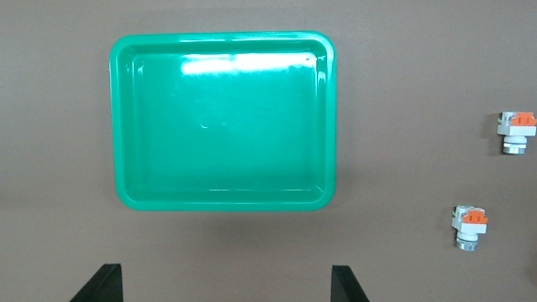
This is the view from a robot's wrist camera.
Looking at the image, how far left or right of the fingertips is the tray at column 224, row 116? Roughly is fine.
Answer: Left: 3 centimetres
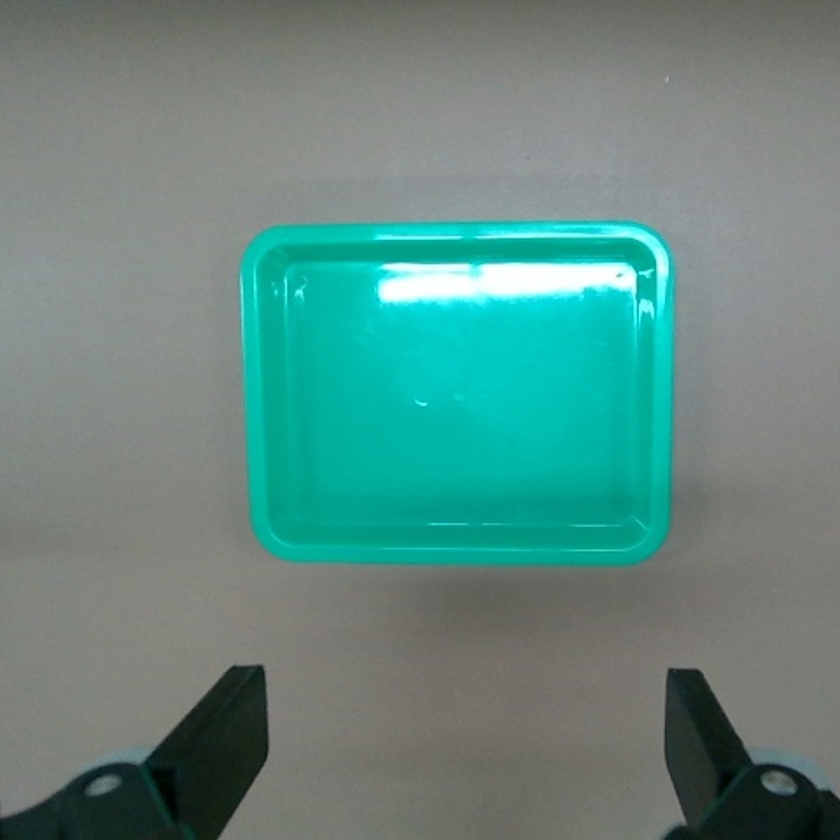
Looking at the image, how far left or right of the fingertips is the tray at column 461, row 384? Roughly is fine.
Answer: Left: 3 centimetres
